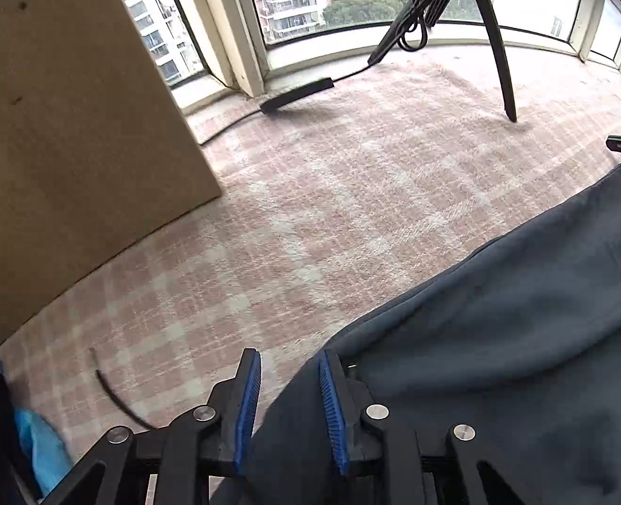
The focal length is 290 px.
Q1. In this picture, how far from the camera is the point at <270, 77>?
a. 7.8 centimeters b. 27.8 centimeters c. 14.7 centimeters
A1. b.

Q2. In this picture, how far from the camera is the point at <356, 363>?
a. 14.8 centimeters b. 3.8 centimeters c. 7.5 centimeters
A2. a.

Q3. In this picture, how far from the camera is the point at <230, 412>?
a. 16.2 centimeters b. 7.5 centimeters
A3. b.

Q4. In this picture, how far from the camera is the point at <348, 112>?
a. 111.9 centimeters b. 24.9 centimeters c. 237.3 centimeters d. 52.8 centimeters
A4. b.

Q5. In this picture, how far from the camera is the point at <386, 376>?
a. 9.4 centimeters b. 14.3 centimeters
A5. b.

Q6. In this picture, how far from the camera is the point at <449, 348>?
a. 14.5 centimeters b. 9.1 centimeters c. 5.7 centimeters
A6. a.

